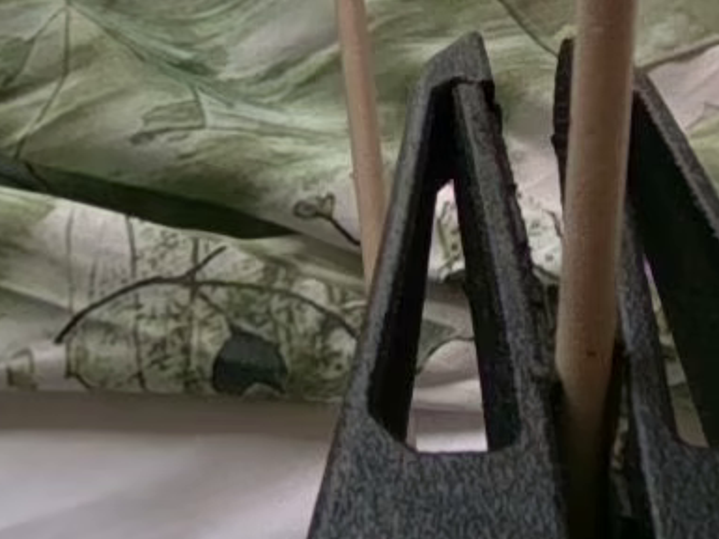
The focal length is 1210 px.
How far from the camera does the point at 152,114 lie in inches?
13.39

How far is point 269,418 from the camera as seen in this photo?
33.0 centimetres

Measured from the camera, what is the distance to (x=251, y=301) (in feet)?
1.06

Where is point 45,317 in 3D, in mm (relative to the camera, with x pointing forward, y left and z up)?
(333, 84, -12)

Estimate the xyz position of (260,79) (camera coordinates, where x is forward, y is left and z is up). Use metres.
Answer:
(0.372, 0.031, 0.060)

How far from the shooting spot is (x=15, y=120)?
0.35 meters

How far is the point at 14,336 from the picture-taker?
0.34 m

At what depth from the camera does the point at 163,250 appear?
0.33 m

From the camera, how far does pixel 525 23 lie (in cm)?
35.9

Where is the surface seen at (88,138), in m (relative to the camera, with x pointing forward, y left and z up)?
(0.343, 0.076, 0.038)

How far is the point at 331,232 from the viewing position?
0.33 metres

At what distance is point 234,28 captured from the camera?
0.38m
